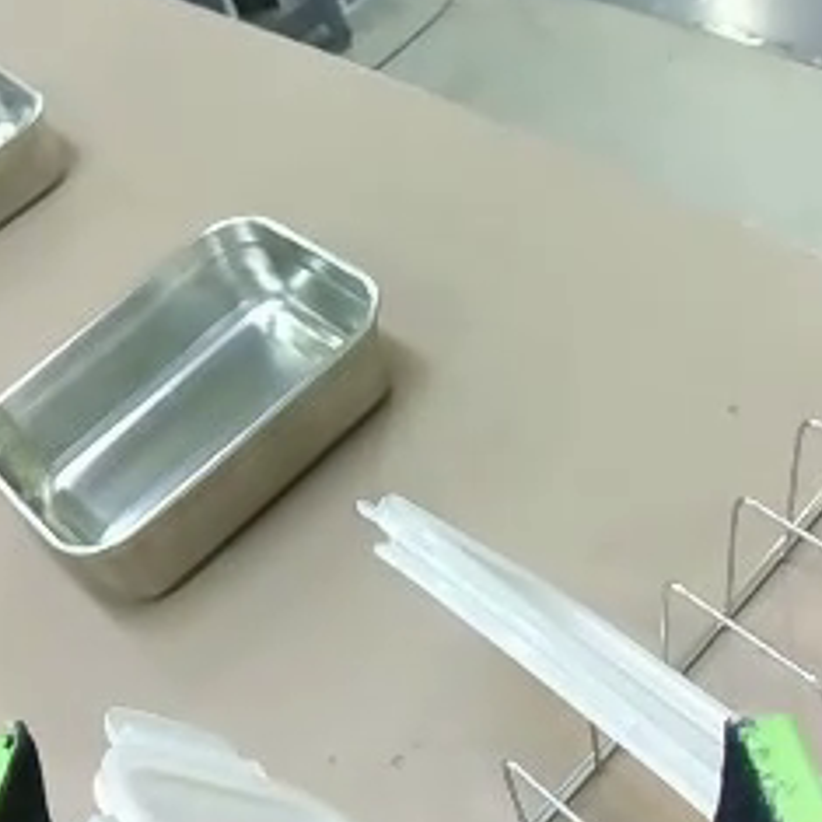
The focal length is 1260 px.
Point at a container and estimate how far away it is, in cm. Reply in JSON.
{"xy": [190, 400], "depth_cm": 63.8}
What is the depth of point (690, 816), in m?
0.41
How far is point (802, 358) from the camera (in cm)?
52.7
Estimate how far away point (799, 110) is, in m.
1.95
